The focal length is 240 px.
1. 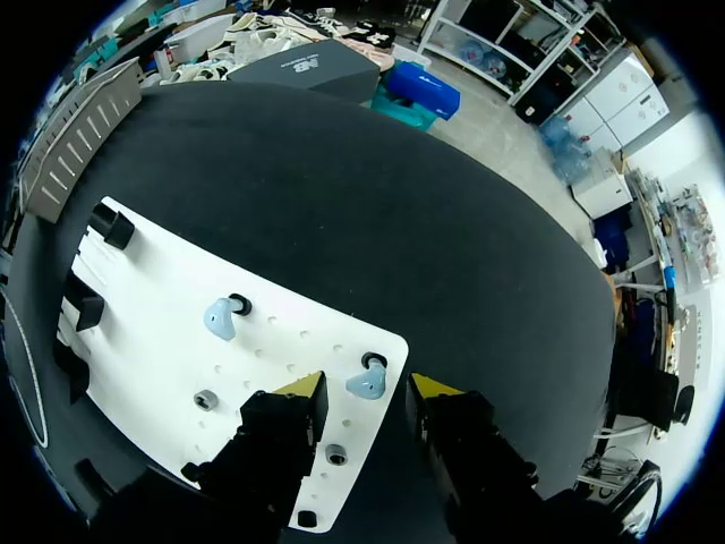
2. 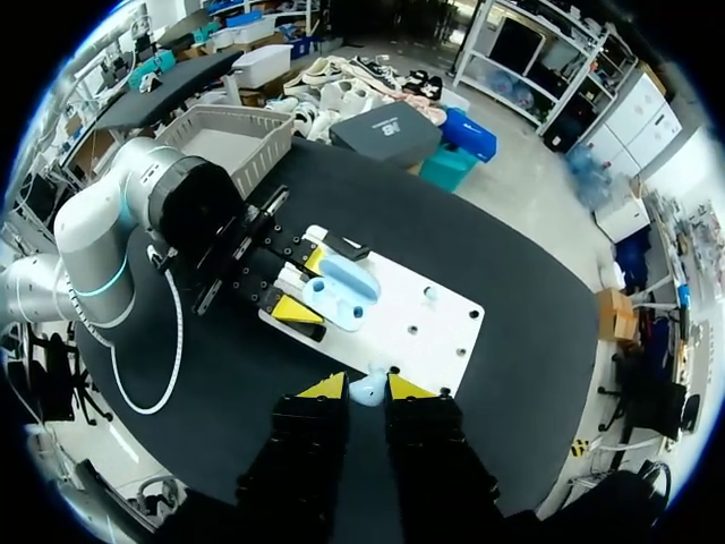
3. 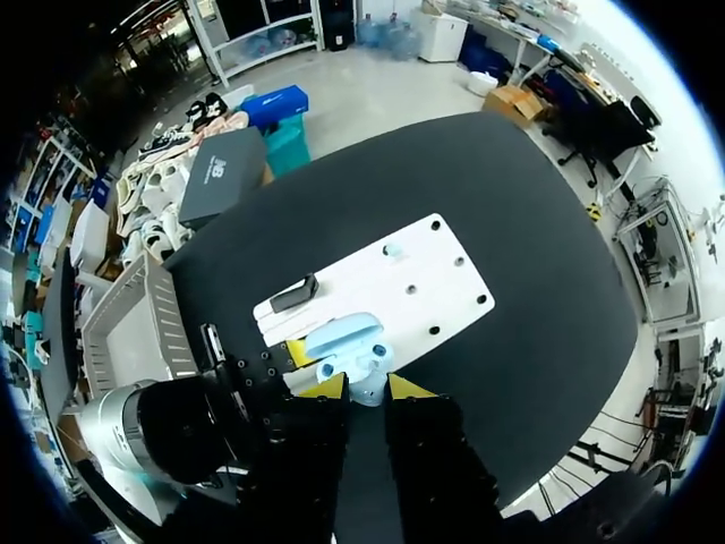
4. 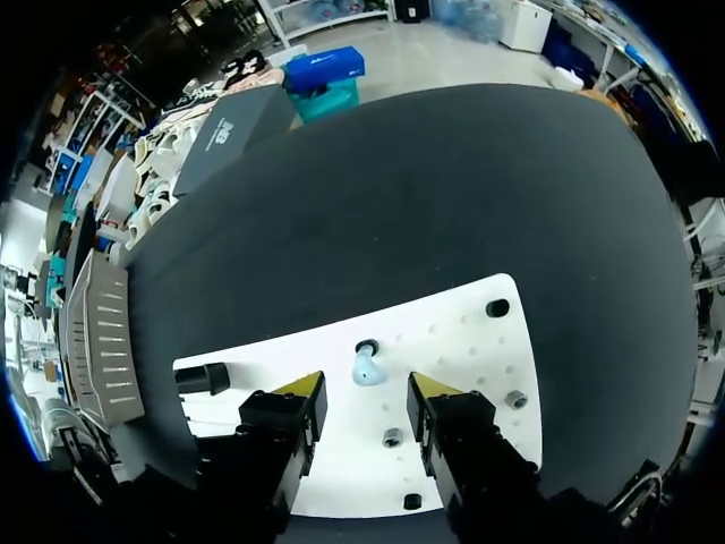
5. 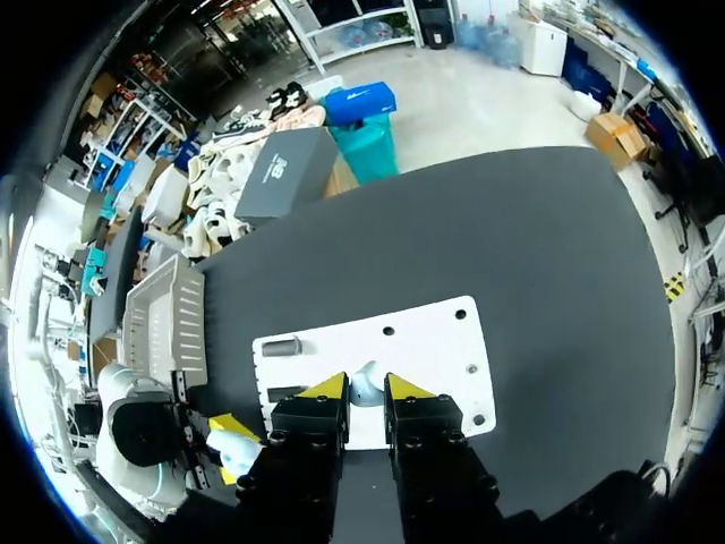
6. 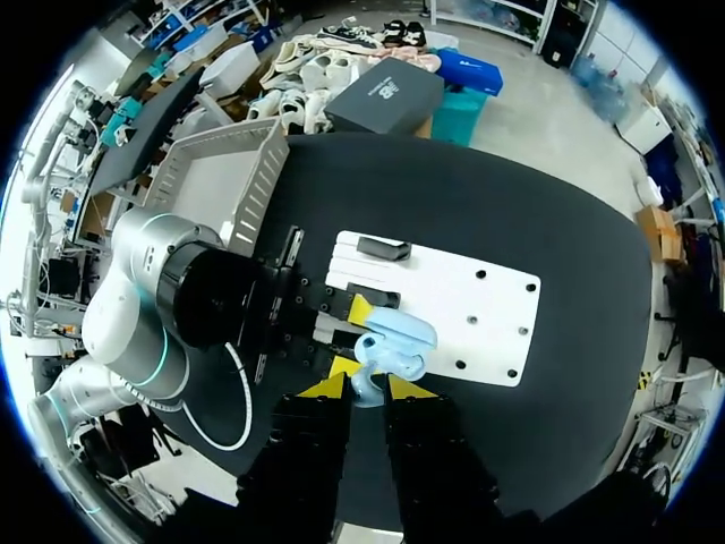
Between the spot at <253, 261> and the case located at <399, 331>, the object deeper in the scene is the spot at <253, 261>.
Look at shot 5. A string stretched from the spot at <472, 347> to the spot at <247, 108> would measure 131.6 inches.
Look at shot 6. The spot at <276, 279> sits 6.6 inches from the camera.
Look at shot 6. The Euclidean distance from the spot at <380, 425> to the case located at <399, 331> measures 9.2 inches.
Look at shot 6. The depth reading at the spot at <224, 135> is 13.2 inches.
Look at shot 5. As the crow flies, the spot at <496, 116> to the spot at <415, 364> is 68.8 inches.
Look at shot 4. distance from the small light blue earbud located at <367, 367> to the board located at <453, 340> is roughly 2.2 inches
